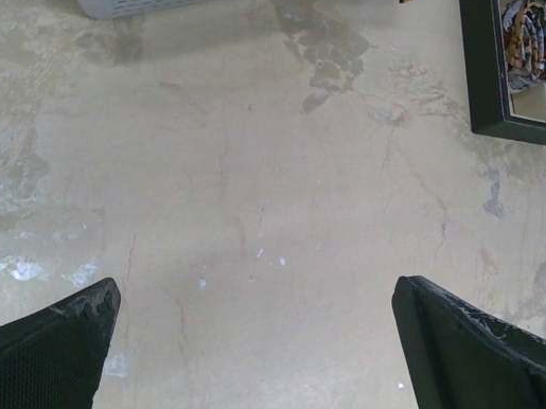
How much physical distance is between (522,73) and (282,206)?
0.977ft

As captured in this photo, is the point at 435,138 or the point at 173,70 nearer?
the point at 173,70

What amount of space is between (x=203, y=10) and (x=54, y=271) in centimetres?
24.7

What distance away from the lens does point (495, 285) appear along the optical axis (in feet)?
1.587

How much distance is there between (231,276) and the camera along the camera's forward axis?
36.9 centimetres

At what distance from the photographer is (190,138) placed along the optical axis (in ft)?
1.230

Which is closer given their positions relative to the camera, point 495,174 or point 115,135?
point 115,135

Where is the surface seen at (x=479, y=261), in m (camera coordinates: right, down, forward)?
(0.222, 0.061, 0.480)

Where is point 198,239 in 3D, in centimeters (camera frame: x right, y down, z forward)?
(-5.9, 2.8, 36.4)

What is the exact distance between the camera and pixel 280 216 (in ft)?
1.296

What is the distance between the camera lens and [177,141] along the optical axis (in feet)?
1.214

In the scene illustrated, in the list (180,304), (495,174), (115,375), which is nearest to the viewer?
(115,375)

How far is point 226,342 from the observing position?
358 mm

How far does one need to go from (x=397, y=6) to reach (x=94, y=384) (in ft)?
1.595

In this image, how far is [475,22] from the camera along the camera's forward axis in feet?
1.674

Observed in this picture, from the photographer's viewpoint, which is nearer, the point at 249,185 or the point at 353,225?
the point at 249,185

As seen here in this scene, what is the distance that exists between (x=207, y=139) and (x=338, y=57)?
16.5cm

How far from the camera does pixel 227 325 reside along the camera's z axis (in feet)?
1.185

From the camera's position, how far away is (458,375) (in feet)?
0.350

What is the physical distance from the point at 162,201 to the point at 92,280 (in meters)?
0.077

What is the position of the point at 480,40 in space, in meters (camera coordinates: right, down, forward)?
(0.233, -0.184, 0.502)

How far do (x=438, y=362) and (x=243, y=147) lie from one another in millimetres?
296

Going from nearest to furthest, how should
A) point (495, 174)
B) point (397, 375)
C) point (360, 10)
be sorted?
point (397, 375) → point (360, 10) → point (495, 174)
